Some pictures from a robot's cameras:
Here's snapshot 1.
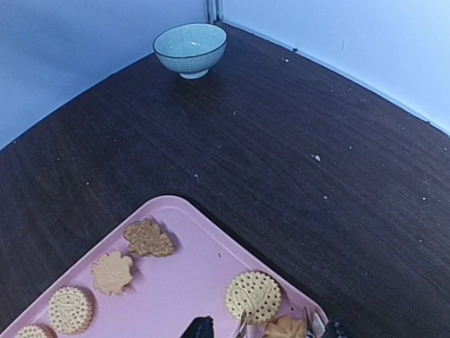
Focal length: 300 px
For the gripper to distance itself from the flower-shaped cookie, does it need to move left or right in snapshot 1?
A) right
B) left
A
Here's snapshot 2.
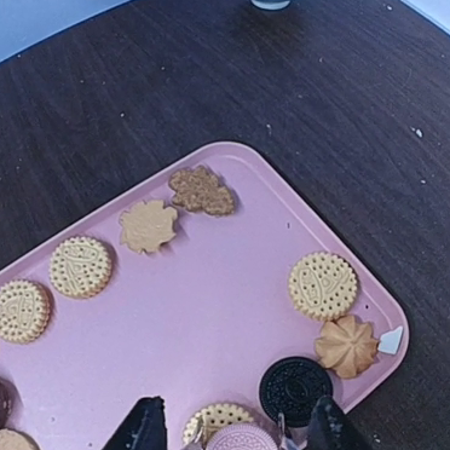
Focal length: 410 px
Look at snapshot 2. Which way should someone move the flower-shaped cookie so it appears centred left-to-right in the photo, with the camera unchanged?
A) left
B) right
A
